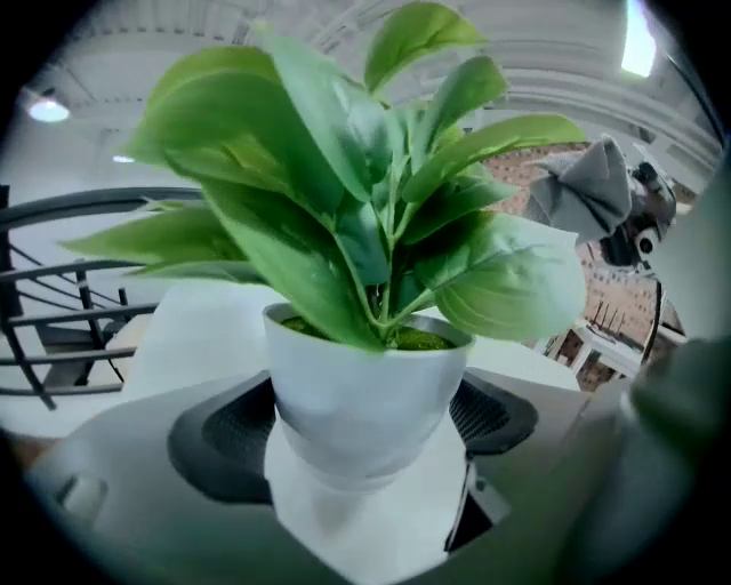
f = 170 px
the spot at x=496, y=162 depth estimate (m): 1.27
